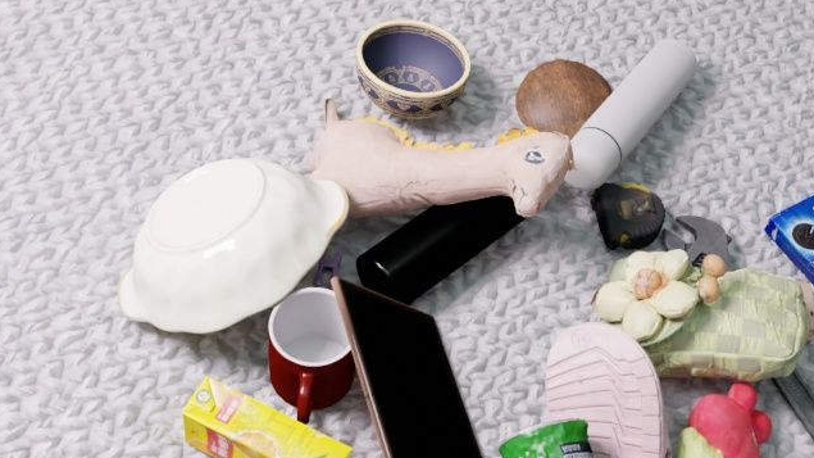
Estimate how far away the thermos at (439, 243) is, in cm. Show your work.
Edges: (373, 291), (505, 196)
True span across the line of sight ≈ 15.1 cm
Span in the image = √((505 - 373)² + (291 - 196)²) = 163 px
Focal length ≈ 1180 px
Depth = focal length · true span / span in the image = 1180 · 15.1 / 163 = 109.3 cm
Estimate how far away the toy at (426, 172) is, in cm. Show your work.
Edges: (312, 150), (561, 186)
True span across the line of sight ≈ 22.9 cm
Span in the image = √((561 - 312)² + (186 - 150)²) = 252 px
Depth = focal length · true span / span in the image = 1180 · 22.9 / 252 = 107.2 cm
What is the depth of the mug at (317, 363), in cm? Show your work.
Edges: (308, 287), (308, 422)
True span across the line of sight ≈ 11.2 cm
Span in the image = 422 - 287 = 135 px
Depth = focal length · true span / span in the image = 1180 · 11.2 / 135 = 97.9 cm
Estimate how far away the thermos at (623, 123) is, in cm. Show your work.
Edges: (687, 45), (567, 184)
True span across the line of sight ≈ 18.4 cm
Span in the image = √((687 - 567)² + (184 - 45)²) = 184 px
Depth = focal length · true span / span in the image = 1180 · 18.4 / 184 = 118.0 cm
